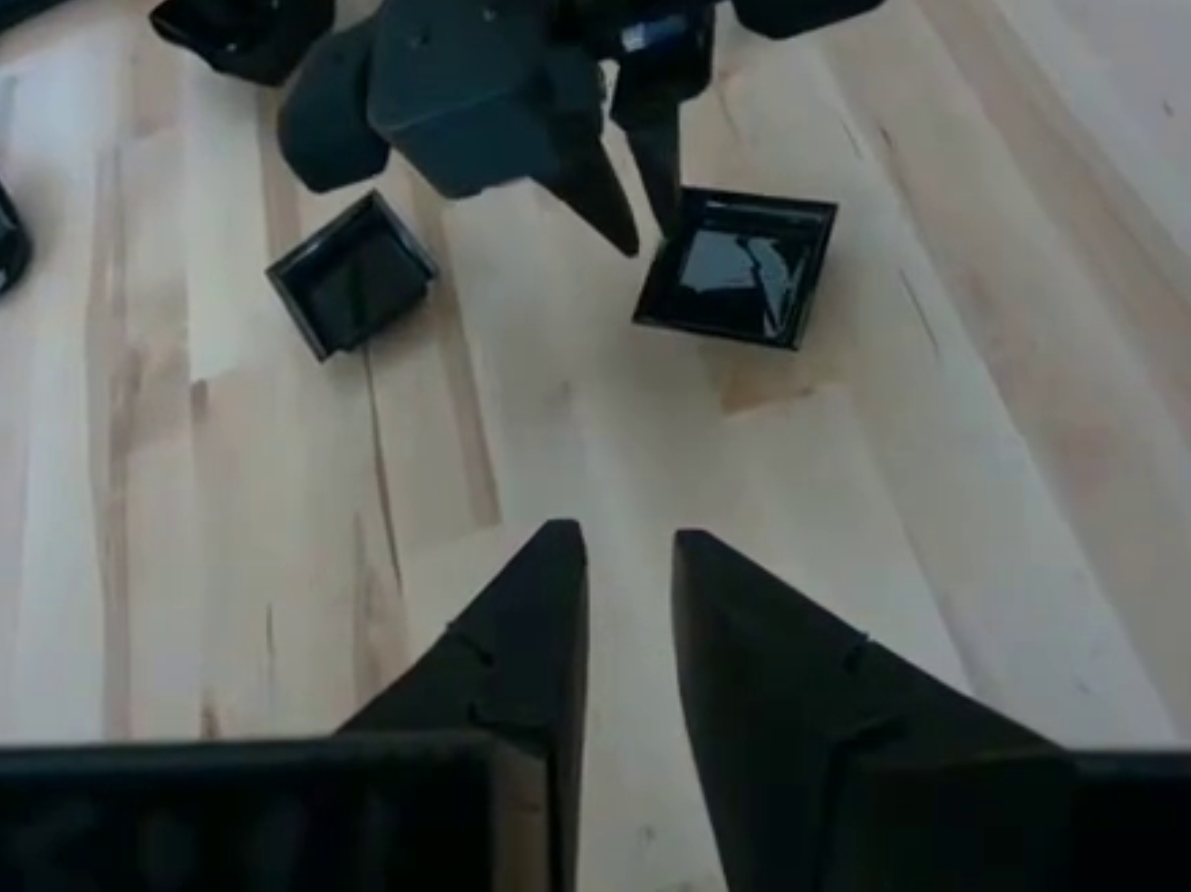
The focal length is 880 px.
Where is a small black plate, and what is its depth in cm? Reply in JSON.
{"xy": [738, 267], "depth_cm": 33.1}
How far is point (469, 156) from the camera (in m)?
0.21
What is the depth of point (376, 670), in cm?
31.6
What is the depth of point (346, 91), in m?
0.27
